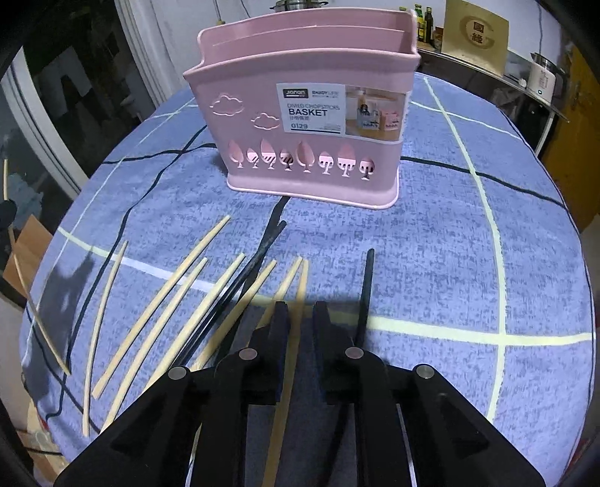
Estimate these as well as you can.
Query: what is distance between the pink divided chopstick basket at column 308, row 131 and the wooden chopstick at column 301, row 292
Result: Around 3.8 in.
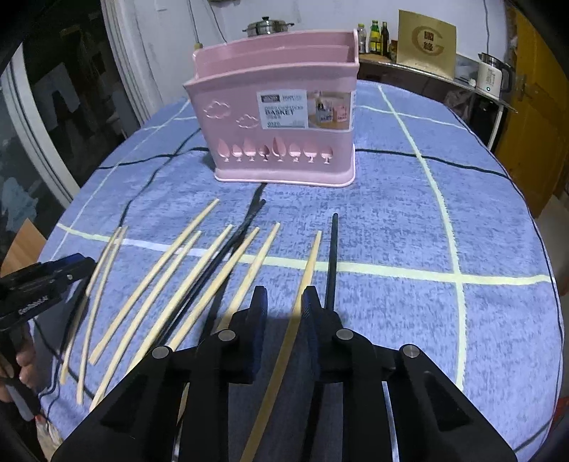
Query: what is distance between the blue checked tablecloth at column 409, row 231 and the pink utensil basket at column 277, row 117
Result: Around 5.3 in.
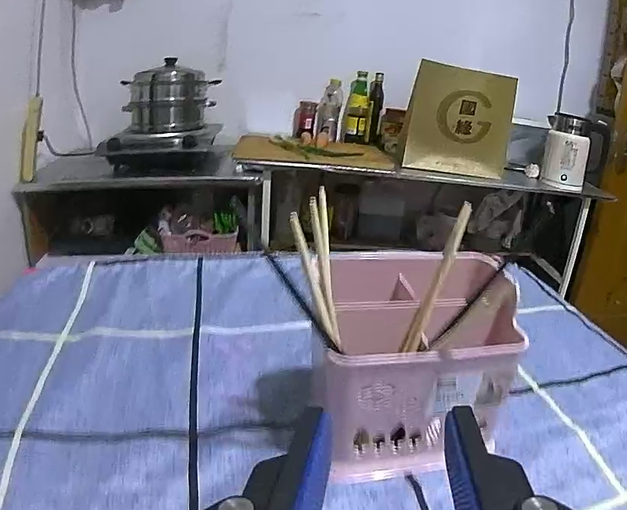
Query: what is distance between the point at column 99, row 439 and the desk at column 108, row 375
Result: Around 3.4 in.
